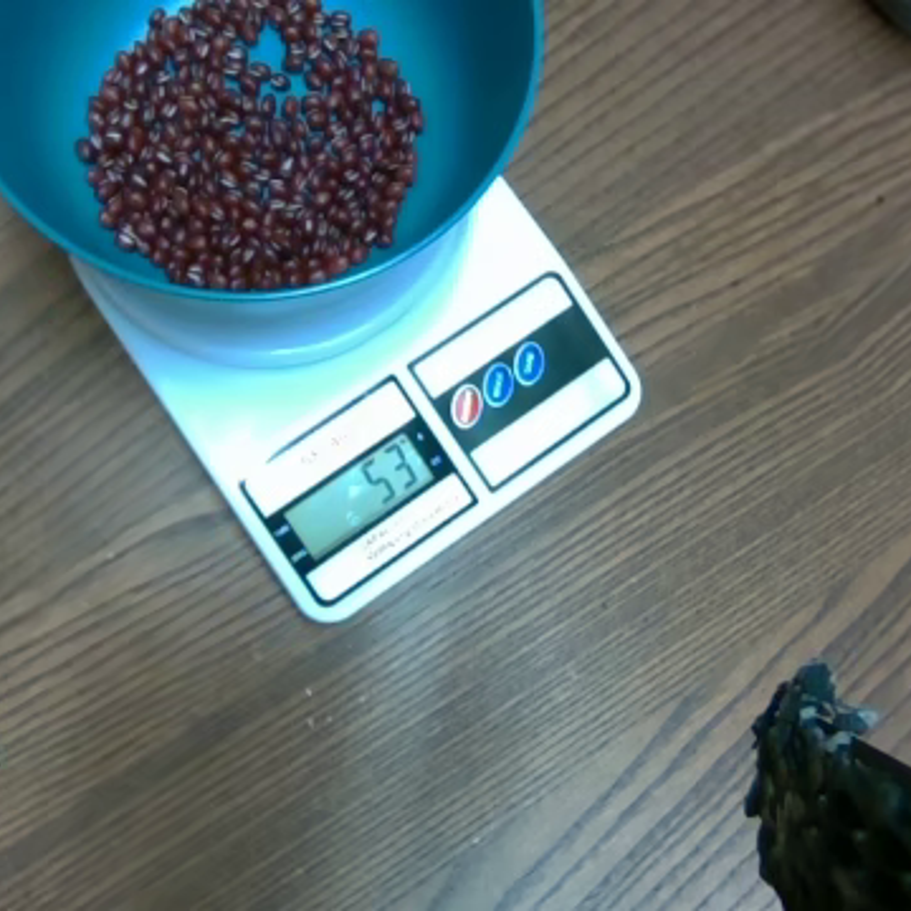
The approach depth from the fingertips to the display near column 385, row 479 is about 0.189 meters.
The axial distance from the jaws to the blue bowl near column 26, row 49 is 0.211 meters.
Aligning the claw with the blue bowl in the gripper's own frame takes 0.108 meters to the left and 0.075 meters up.
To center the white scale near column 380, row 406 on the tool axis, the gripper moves 0.002 meters to the right and 0.041 meters down.
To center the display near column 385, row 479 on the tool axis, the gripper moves 0.004 meters to the right and 0.064 meters down.
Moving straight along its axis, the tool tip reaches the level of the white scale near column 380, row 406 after 0.201 meters.
